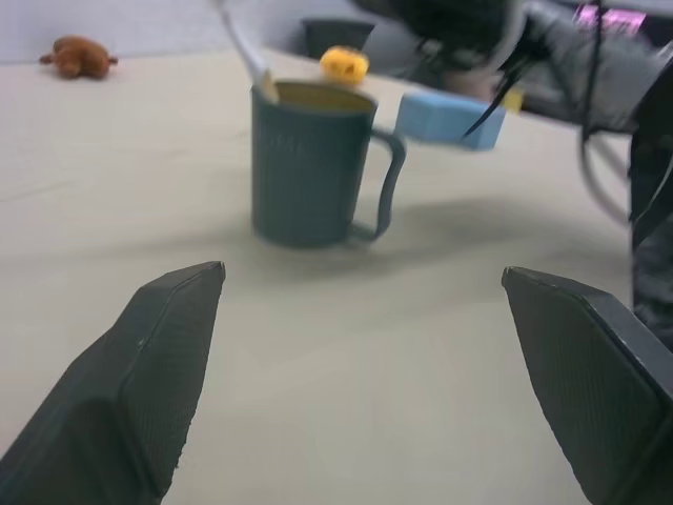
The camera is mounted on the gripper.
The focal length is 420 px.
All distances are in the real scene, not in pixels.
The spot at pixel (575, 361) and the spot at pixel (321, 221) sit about 21.0 cm from each other.
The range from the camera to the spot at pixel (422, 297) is 26.3 cm.
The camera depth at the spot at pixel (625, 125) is 31.4 cm.
